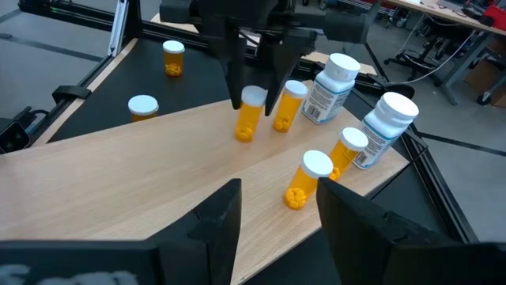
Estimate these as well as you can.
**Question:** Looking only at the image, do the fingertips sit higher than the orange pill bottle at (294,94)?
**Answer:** No.

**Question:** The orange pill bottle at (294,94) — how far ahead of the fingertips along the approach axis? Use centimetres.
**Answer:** Looks like 18.3 cm.

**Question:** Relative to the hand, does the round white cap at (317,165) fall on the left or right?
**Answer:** right

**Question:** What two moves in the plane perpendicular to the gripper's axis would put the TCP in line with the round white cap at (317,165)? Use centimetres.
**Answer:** Move 4.1 cm right and 3.5 cm down.

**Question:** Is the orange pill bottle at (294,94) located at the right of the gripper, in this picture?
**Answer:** yes

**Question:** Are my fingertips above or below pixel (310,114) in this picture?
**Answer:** The fingertips appear below pixel (310,114) in the picture.

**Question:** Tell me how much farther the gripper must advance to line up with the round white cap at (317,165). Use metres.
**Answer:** 0.093 m.

